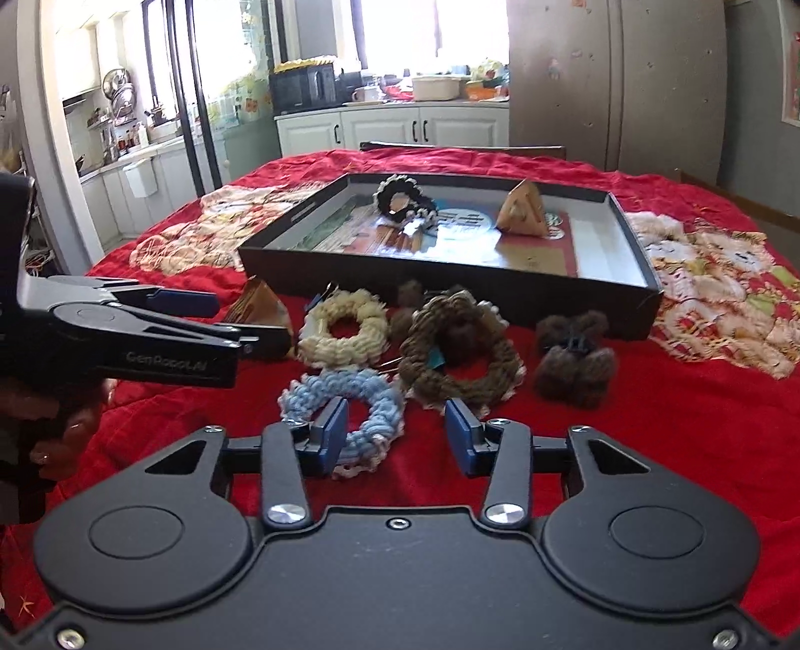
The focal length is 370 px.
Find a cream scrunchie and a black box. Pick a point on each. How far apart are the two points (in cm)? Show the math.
Cream scrunchie: at (320, 350), depth ≈ 20.9 cm
Black box: at (620, 285), depth ≈ 19.8 cm
Gap across the image ≈ 18.3 cm
Depth gap = 20.9 - 19.8 = 1.1 cm
Straight-line distance = √(gap across the image² + depth gap²) = √(18.3² + 1.1²) = 18.3 cm
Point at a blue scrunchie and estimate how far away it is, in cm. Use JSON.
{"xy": [365, 450], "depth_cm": 15.2}
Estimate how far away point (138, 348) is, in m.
0.118
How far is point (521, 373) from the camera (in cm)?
19.5
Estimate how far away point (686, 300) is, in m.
0.242
